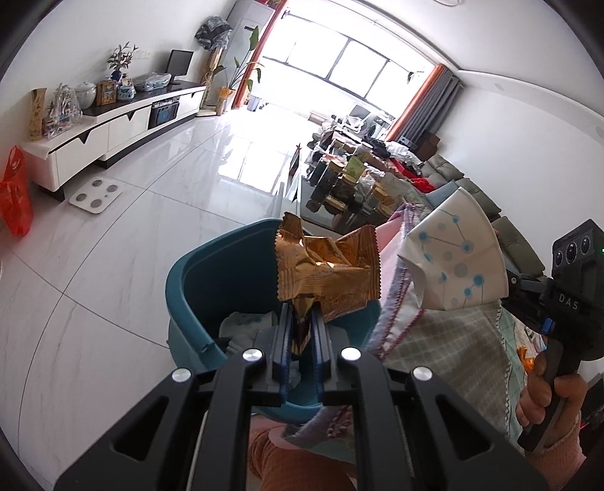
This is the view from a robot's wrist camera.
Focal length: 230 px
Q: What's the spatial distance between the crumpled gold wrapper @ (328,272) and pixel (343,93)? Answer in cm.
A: 498.9 cm
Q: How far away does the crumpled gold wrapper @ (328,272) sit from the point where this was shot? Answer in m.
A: 0.122 m
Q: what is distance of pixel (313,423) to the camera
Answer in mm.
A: 120 mm
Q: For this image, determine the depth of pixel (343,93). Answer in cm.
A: 387.1 cm
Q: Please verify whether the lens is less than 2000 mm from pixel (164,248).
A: yes
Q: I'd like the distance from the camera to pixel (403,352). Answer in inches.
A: 5.8 in
